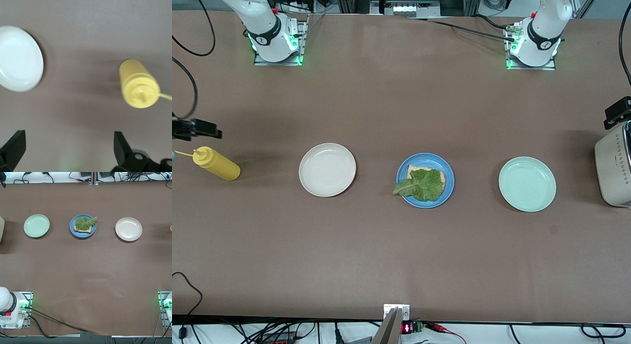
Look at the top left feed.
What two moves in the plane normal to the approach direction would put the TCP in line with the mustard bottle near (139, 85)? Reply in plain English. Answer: In the wrist camera view, aligning the jaws with the mustard bottle near (139, 85) takes a move of 11.4 cm to the right and 3.8 cm up.
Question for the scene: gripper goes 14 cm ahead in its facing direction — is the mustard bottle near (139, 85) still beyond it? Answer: No
